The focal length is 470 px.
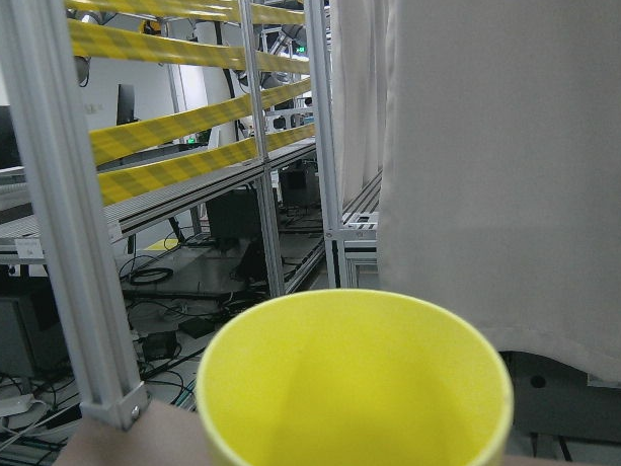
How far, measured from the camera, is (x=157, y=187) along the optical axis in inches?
56.80

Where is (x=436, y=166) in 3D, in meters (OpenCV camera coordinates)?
(0.215, -0.114, 0.807)

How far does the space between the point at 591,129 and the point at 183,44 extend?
1.336 metres

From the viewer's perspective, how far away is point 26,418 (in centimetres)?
161.3

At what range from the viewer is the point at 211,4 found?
5.924 feet

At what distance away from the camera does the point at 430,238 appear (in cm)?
84.1

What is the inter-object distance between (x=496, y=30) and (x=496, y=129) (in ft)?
0.494

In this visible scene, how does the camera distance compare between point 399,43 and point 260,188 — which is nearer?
point 399,43

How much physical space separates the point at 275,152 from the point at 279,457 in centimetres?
232.9

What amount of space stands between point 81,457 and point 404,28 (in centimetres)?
72.7

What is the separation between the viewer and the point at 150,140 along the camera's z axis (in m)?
1.426

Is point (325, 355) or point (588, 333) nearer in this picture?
point (325, 355)

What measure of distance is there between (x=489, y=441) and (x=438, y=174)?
0.747 m

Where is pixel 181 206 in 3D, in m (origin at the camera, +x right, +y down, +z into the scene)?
(-0.414, -0.086, 1.512)

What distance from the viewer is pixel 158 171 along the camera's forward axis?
4.775ft

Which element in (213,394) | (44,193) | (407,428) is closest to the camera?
(213,394)

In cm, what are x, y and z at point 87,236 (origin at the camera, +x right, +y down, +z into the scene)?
(-14.5, 0.2, 30.6)

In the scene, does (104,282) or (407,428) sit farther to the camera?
(104,282)

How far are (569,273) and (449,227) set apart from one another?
206 millimetres

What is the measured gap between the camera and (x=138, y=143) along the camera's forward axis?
1.376m

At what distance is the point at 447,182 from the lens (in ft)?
2.659

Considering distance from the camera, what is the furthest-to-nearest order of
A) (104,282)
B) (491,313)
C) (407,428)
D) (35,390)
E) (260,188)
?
(260,188) → (35,390) → (491,313) → (104,282) → (407,428)

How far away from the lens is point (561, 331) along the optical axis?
2.663 ft
